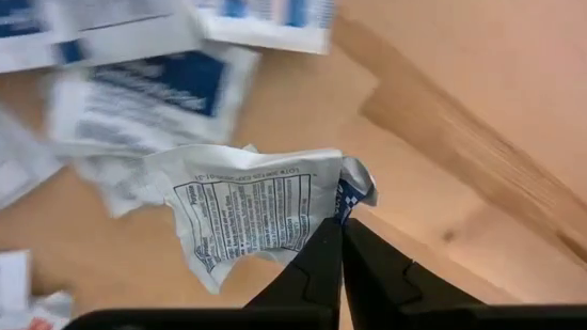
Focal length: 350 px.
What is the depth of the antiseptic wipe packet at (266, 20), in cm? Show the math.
Actual size ≈ 4.0 cm
Endpoints: (197, 20), (331, 20)
Apparent size = 331 − 197 = 134 px
Depth = focal length × actual size ÷ apparent size = 350 × 4.0 ÷ 134 = 10.4 cm
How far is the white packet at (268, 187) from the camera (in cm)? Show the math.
Actual size ≈ 5.6 cm
Endpoints: (176, 227), (341, 156)
Apparent size = √((341 − 176)² + (227 − 156)²) = 180 px
Depth = focal length × actual size ÷ apparent size = 350 × 5.6 ÷ 180 = 10.9 cm
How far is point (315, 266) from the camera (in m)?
0.074
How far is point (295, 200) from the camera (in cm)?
10.6
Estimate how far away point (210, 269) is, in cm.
11.7
